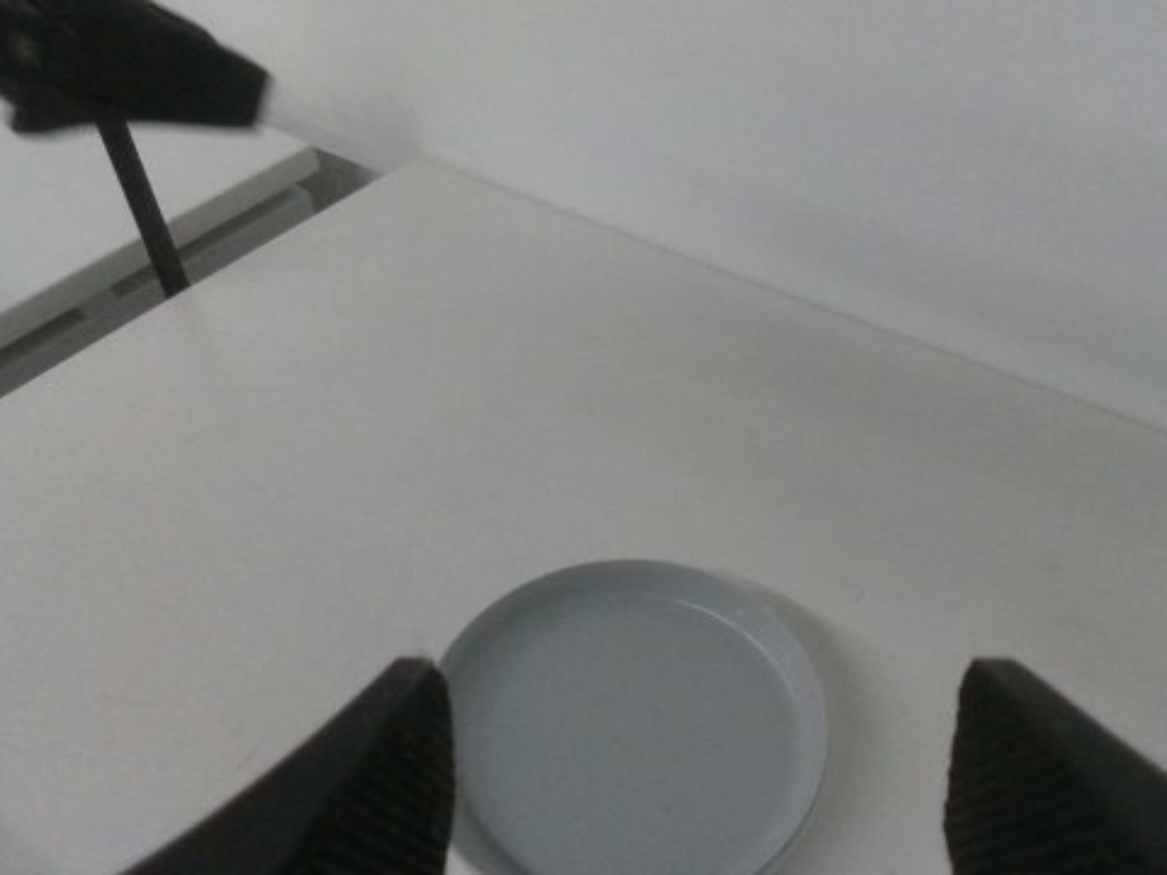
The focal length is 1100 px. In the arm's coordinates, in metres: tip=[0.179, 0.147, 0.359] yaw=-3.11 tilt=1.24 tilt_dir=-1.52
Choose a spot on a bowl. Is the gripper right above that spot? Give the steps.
Bowl: pixel (635, 715)
Spot straight below the gripper: below the image
Gap right in the image ~ -0.033 m
Gap up in the image ~ 0.250 m
Image right, in the arm's axes = (cos(yaw), sin(yaw)) = (cos(-3.11), sin(-3.11)) = (-1.000, -0.032)
Image up, in the arm's axes = (-sin(yaw), cos(yaw)) = (0.032, -1.000)
Move = gap right * image right + gap up * image up = -0.033 * (-1.000, -0.032) + 0.250 * (0.032, -1.000) = (0.041, -0.249) m
Goal = tip + move = (0.179, 0.147) + (0.041, -0.249) = (0.220, -0.102) m
Distance to move = sqrt(0.041**2 + (-0.249)**2) = 0.252 m
Lined up (within 0.02 m)? 0.252 >= 0.02, so no
